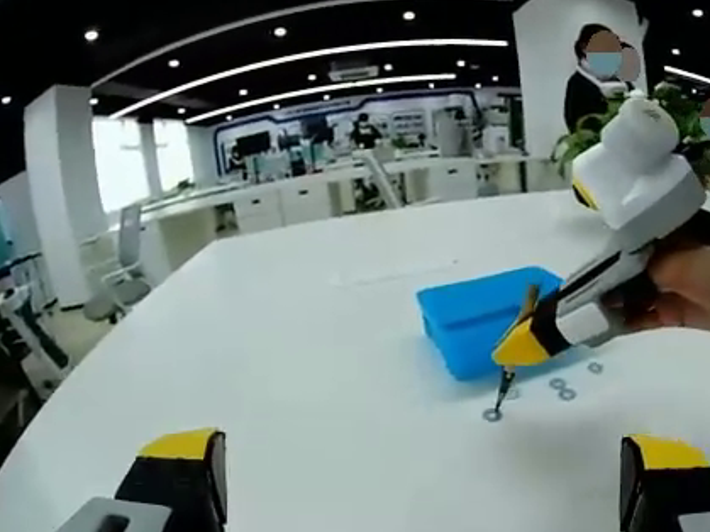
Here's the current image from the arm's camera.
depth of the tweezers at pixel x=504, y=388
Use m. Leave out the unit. 0.256
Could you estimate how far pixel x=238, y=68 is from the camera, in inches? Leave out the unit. 160.6
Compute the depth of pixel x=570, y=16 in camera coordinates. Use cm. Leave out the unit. 200.3
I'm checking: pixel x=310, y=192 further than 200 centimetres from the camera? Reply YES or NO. YES
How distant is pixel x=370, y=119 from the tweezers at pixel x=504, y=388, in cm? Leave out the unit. 525.9
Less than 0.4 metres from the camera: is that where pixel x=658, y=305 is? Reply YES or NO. YES
